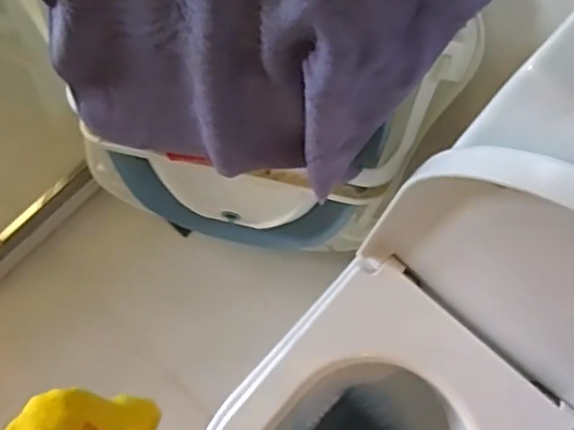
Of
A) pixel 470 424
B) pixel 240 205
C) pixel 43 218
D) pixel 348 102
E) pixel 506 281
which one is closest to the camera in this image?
pixel 348 102

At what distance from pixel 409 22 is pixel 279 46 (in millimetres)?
126

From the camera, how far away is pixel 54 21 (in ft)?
2.244

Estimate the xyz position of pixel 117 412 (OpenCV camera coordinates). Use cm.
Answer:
(-15.5, 17.9, 58.1)

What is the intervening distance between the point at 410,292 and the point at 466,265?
18.7 centimetres

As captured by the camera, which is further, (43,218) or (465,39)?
(43,218)

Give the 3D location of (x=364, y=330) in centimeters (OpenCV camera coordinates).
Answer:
(9.6, 14.2, 79.9)

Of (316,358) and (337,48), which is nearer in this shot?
(337,48)

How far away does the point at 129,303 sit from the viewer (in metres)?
1.254

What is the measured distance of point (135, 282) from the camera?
4.111 feet

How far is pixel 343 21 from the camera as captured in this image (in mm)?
576

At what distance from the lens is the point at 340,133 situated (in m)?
0.705

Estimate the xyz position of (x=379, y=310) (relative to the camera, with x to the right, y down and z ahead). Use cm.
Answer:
(11.5, 11.9, 80.0)

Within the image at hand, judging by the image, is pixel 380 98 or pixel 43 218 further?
pixel 43 218

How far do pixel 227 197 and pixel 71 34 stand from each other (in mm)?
446

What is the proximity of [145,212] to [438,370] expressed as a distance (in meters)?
0.683

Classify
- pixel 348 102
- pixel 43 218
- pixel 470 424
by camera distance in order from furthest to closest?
pixel 43 218
pixel 470 424
pixel 348 102

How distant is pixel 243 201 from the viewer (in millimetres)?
1072

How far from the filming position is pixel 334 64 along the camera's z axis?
0.614 metres

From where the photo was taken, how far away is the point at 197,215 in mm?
1113

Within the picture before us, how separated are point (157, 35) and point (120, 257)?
67.2 centimetres

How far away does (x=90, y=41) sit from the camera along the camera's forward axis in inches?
27.47

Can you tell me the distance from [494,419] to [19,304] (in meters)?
0.889
